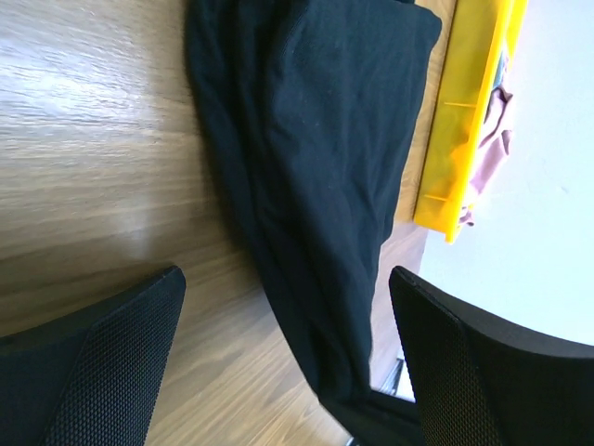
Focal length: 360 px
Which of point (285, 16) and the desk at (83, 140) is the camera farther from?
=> point (285, 16)
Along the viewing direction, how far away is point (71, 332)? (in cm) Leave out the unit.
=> 8.1
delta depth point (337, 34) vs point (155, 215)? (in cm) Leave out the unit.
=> 2.9
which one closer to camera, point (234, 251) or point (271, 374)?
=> point (234, 251)
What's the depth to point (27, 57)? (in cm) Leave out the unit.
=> 8.8
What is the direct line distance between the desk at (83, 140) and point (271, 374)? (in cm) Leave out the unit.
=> 20.5
